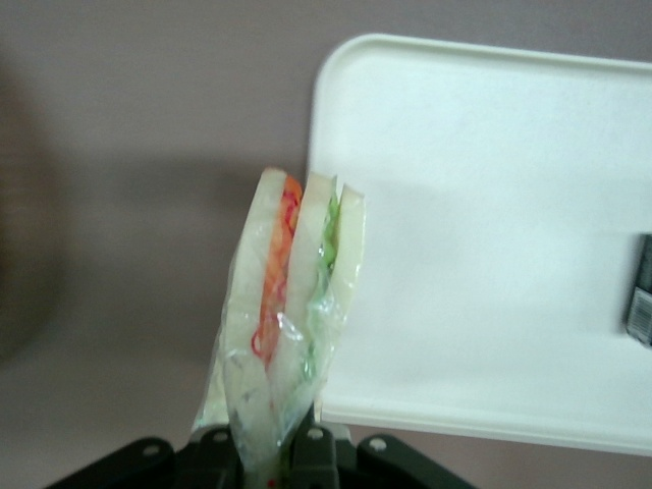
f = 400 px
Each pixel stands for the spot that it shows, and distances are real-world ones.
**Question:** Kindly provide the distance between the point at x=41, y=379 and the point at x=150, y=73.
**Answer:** 25.4 centimetres

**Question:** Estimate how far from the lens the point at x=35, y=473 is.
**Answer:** I'd say 34.1 centimetres.

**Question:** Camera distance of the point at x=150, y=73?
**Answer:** That's 25.1 centimetres.

